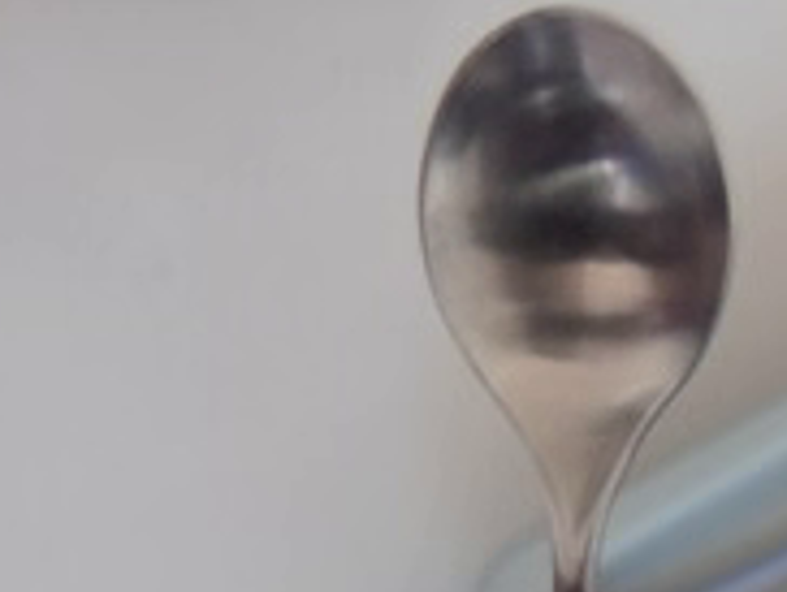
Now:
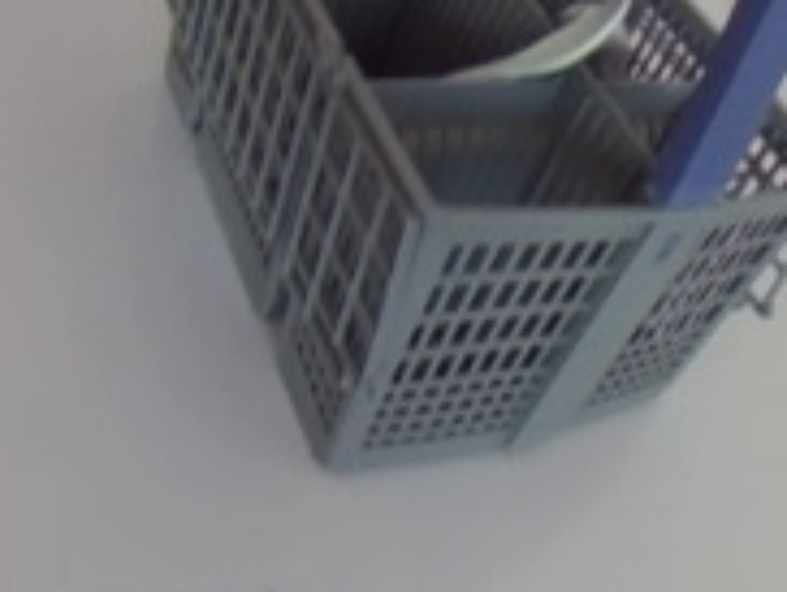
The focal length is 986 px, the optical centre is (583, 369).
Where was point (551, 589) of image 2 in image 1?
[266, 17]
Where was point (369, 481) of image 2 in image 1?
out of view
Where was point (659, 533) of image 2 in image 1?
out of view
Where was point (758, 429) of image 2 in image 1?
out of view
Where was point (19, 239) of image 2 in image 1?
out of view
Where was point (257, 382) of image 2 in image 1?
out of view
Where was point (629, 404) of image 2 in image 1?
out of view
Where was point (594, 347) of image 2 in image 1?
out of view
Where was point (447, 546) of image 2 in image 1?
out of view
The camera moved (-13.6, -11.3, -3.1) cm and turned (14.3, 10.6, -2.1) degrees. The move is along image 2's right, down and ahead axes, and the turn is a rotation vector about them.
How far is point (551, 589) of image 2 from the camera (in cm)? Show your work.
In image 1: (266, 17)
Lens distortion: too large to triangulate
Estimated depth ≈ 30.5 cm
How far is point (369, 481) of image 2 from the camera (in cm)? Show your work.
In image 1: out of view, so can't triangulate
Estimated depth ≈ 30.1 cm
